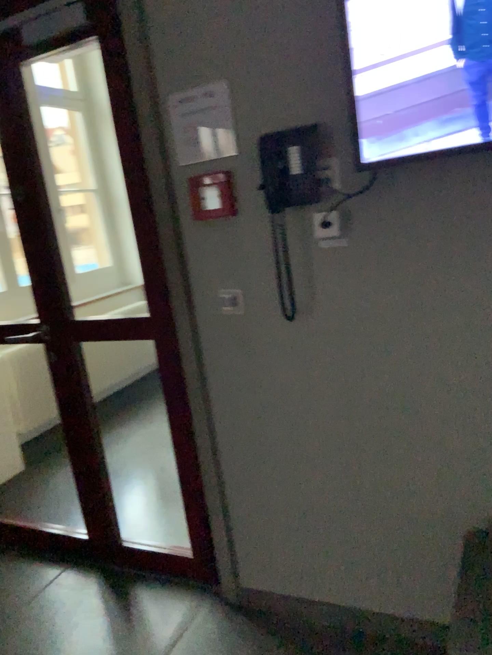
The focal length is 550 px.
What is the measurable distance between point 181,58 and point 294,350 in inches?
37.4

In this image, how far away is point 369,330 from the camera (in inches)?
63.1

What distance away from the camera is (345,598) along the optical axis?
1.86m

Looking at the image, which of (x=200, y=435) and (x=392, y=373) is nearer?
(x=392, y=373)

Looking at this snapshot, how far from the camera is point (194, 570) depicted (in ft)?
7.23

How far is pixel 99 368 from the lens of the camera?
178 inches

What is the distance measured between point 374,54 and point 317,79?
6.7 inches

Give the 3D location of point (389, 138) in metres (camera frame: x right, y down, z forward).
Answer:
(0.37, -0.46, 1.39)

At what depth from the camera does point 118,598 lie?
7.08 feet

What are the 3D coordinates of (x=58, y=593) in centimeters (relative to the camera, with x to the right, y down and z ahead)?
(-76, 112, 224)

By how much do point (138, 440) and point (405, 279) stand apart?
2.64 m

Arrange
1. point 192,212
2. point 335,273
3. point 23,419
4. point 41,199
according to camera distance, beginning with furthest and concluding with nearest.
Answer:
point 23,419 → point 41,199 → point 192,212 → point 335,273

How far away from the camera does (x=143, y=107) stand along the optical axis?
1.76 meters

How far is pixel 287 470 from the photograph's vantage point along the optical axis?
185cm

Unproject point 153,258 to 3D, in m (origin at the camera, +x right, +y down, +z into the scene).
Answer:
(-0.32, -0.21, 1.90)

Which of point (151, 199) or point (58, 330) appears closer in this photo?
point (151, 199)

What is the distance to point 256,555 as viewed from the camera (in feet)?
6.52

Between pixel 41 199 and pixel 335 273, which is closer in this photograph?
pixel 335 273

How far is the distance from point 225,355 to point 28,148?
1.12 m

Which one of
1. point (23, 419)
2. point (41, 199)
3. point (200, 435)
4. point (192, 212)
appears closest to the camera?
point (192, 212)

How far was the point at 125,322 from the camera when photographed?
2.05 metres

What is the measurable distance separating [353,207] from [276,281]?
12.9 inches

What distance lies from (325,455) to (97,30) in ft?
4.98
